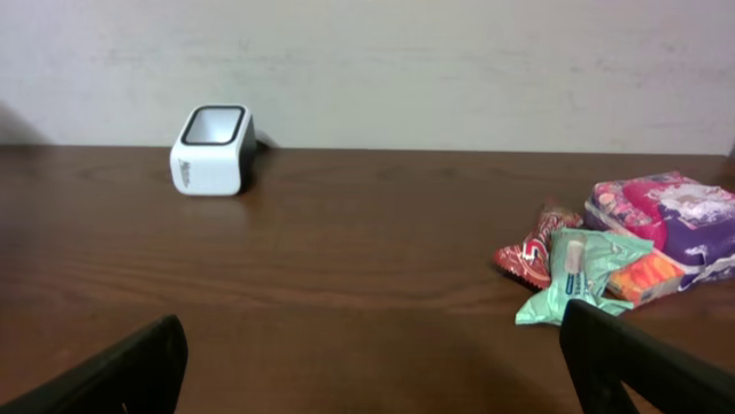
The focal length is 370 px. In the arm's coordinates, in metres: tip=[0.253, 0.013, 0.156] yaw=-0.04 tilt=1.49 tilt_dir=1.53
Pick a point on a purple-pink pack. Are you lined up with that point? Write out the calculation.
Purple-pink pack: at (673, 219)
Where the gripper would land, going straight down: below the picture
Gap right in the picture ≈ 0.280 m
Gap up in the picture ≈ 0.224 m
Picture right, in the arm's axes = (cos(yaw), sin(yaw)) = (cos(-0.04), sin(-0.04)) = (0.999, -0.040)
Picture up, in the arm's axes = (-sin(yaw), cos(yaw)) = (0.040, 0.999)
Move = gap right · picture right + gap up · picture up = 0.280 · (0.999, -0.040) + 0.224 · (0.040, 0.999) = (0.289, 0.213) m
Target = tip + move = (0.253, 0.013) + (0.289, 0.213) = (0.542, 0.226) m
Distance to move = √(0.289² + 0.213²) = 0.359 m
Lined up (within 0.02 m)? 0.359 ≥ 0.02, so no
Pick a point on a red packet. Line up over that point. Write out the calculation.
Red packet: at (531, 253)
Where the gripper would land, going straight down: below the picture
Gap right in the picture ≈ 0.142 m
Gap up in the picture ≈ 0.197 m
Picture right, in the arm's axes = (cos(yaw), sin(yaw)) = (cos(-0.04), sin(-0.04)) = (0.999, -0.040)
Picture up, in the arm's axes = (-sin(yaw), cos(yaw)) = (0.040, 0.999)
Move = gap right · picture right + gap up · picture up = 0.142 · (0.999, -0.040) + 0.197 · (0.040, 0.999) = (0.150, 0.191) m
Target = tip + move = (0.253, 0.013) + (0.150, 0.191) = (0.403, 0.204) m
Distance to move = √(0.150² + 0.191²) = 0.243 m
Lined up before the move (within 0.02 m)? 0.243 ≥ 0.02, so no
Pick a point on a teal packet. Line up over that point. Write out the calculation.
Teal packet: at (580, 276)
Where the gripper would land, going straight down: below the picture
Gap right in the picture ≈ 0.174 m
Gap up in the picture ≈ 0.171 m
Picture right, in the arm's axes = (cos(yaw), sin(yaw)) = (cos(-0.04), sin(-0.04)) = (0.999, -0.040)
Picture up, in the arm's axes = (-sin(yaw), cos(yaw)) = (0.040, 0.999)
Move = gap right · picture right + gap up · picture up = 0.174 · (0.999, -0.040) + 0.171 · (0.040, 0.999) = (0.181, 0.164) m
Target = tip + move = (0.253, 0.013) + (0.181, 0.164) = (0.434, 0.177) m
Distance to move = √(0.181² + 0.164²) = 0.244 m
Lined up before the move (within 0.02 m)? 0.244 ≥ 0.02, so no
